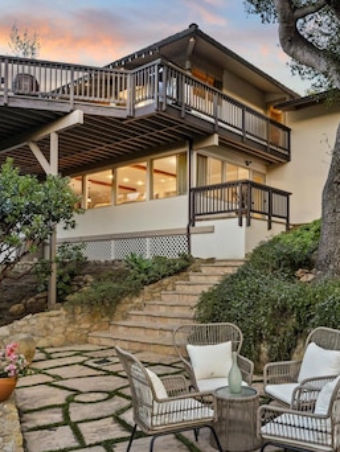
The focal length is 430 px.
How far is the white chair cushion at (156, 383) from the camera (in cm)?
302.9
